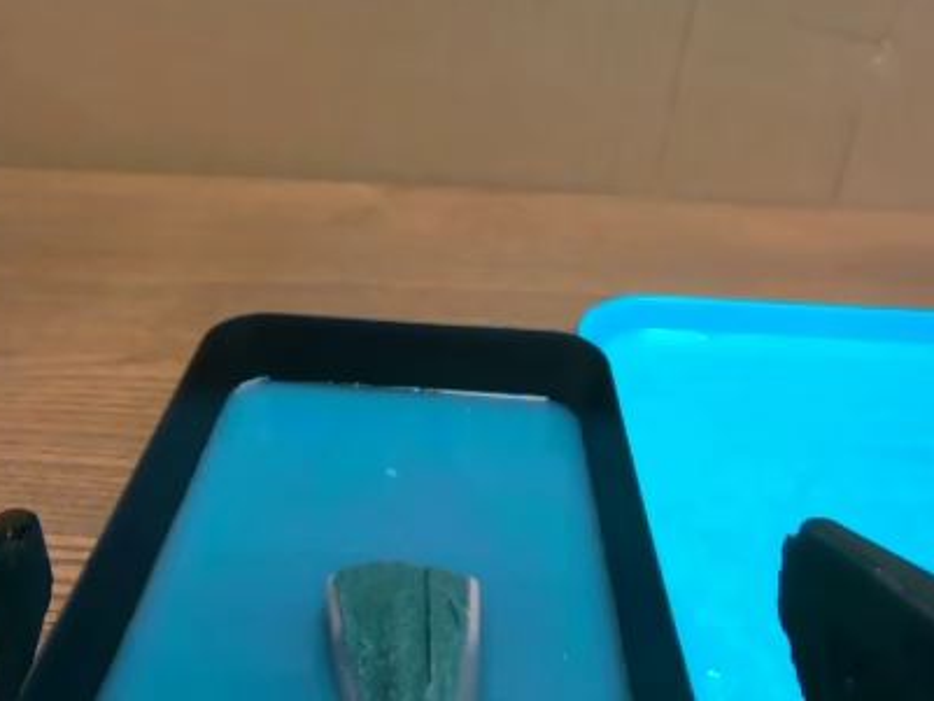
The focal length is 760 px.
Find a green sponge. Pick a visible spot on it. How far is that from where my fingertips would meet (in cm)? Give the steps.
Where the fingertips would meet: pixel (410, 552), depth ≈ 9.5 cm
Green sponge: pixel (401, 606), depth ≈ 24.6 cm
Forward = object depth - fingertip depth = 24.6 - 9.5 = 15.1 cm
Right of the fingertips ≈ -0.4 cm
Down from the fingertips ≈ 7.1 cm
Total distance = √(forward² + right² + down²) = √(15.1² + (-0.4)² + 7.1²) = 16.7 cm
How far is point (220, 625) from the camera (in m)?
0.262
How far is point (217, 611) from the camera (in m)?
0.267
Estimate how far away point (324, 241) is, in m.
0.525
